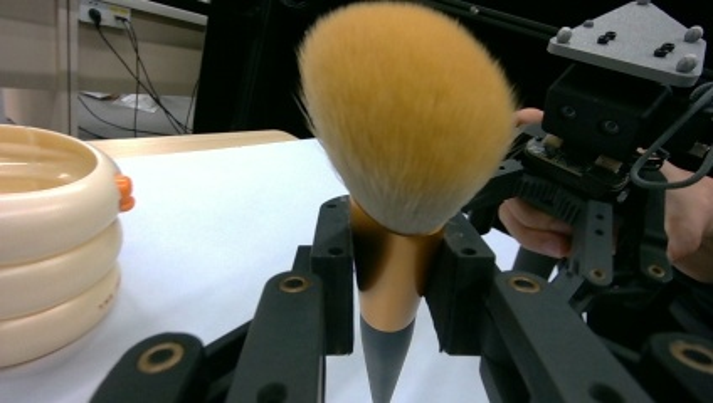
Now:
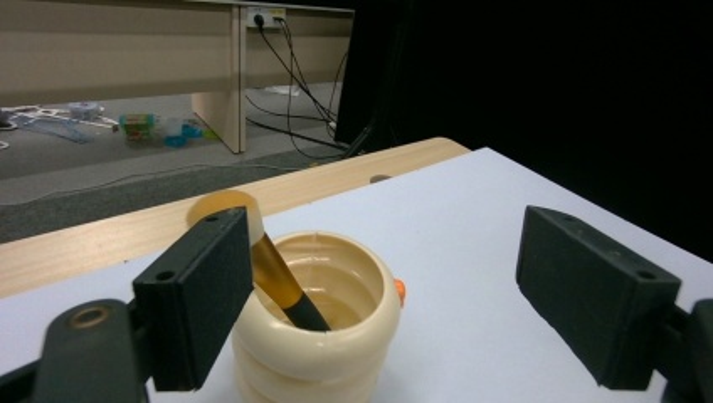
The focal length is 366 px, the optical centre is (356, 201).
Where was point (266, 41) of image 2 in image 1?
[105, 39]
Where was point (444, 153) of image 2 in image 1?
[273, 140]
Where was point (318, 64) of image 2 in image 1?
[172, 76]
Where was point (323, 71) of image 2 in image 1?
[178, 83]
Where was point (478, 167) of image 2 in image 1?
[305, 151]
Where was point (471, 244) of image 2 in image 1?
[279, 205]
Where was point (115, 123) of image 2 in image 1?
out of view
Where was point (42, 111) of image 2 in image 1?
out of view
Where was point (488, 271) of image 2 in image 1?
[291, 226]
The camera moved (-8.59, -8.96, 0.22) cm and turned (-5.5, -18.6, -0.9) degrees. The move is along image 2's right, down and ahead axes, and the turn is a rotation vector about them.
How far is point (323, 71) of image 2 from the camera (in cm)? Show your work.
Match in image 1: (178, 83)
Lens distortion: small
With the camera's turn undone = (178, 83) rotated by (5.5, 18.6, 0.9) degrees = (307, 54)
Parallax in y = 54 - 71 = -17 px
Pixels from centre = 54 - 201 = -147 px
Depth = (focal length × move down - pixels from centre × move ahead) / parallax = (366 × (-8.96) - (-147) × 0.22) / (-17) = (-3279.36 - (-32.34)) / (-17) = -3247.02 / (-17) = 191.0 cm
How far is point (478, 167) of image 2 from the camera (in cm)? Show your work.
Match in image 1: (305, 151)
Lens distortion: small
With the camera's turn undone = (305, 151) rotated by (5.5, 18.6, 0.9) degrees = (426, 114)
Parallax in y = 114 - 167 = -53 px
Pixels from centre = 114 - 201 = -87 px
Depth = (focal length × move down - pixels from centre × move ahead) / parallax = (366 × (-8.96) - (-87) × 0.22) / (-53) = (-3279.36 - (-19.14)) / (-53) = -3260.22 / (-53) = 61.5 cm
